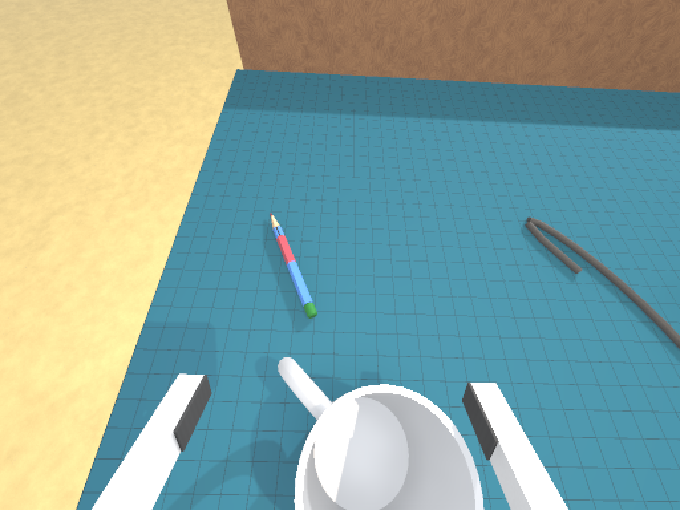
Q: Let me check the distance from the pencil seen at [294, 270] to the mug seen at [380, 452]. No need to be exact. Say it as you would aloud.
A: fifteen centimetres
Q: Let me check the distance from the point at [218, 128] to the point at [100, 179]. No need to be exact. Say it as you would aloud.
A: one hundred forty-six centimetres
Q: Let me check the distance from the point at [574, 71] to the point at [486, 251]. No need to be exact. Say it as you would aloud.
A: forty-three centimetres
